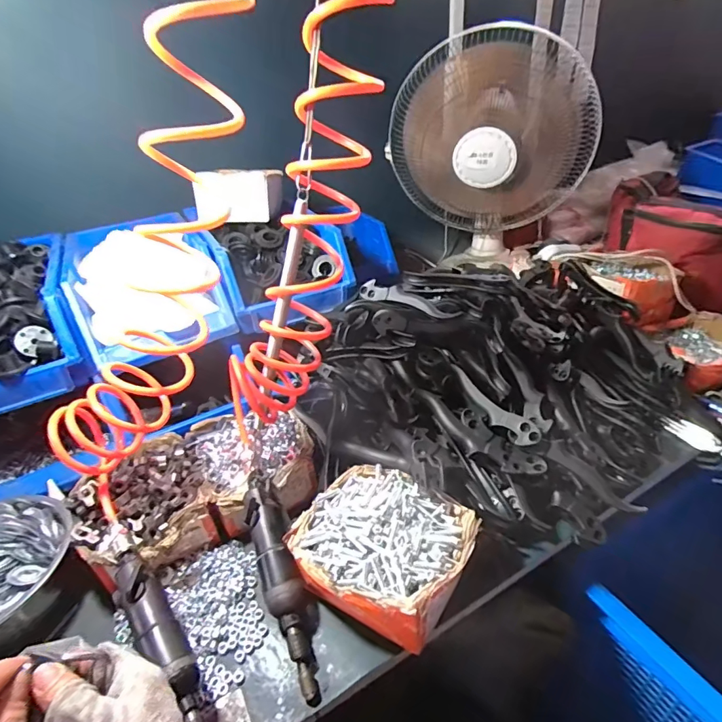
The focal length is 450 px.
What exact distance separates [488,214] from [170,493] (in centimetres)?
93.9

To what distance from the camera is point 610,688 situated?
2.262 feet

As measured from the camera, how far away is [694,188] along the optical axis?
1251 millimetres

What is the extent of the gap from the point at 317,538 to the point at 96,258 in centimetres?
52.8

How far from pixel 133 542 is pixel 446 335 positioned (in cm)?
46.9

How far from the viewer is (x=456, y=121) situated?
3.768ft

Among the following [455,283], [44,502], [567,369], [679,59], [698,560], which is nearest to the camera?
[44,502]

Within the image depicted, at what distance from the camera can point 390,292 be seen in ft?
2.103

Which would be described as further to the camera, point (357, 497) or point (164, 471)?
point (164, 471)

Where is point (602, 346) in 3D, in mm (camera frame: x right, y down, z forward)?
(393, -24, 724)

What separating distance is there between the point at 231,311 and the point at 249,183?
363mm

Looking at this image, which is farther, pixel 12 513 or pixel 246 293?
pixel 246 293

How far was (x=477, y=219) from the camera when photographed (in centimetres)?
110.3

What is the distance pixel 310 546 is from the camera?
46.3 centimetres

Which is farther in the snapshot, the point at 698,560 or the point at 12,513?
the point at 698,560

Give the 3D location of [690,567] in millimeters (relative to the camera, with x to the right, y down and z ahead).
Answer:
(708, 444, 957)

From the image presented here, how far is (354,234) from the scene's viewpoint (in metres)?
1.025

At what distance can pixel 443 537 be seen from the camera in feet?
1.493

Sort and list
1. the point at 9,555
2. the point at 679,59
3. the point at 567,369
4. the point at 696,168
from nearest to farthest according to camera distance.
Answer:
1. the point at 9,555
2. the point at 567,369
3. the point at 696,168
4. the point at 679,59

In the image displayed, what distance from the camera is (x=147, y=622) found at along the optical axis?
402 mm

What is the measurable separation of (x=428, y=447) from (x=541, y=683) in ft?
1.545

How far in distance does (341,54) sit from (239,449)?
0.865 m

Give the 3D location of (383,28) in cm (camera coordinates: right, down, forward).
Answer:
(5.0, -73.4, 98.2)
